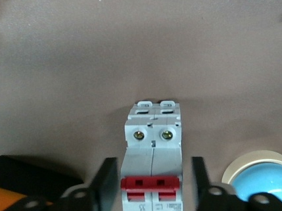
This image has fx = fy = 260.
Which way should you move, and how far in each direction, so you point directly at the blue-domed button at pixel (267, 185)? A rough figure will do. right 8 cm, down 2 cm
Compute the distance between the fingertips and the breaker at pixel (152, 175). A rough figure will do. ~2 cm
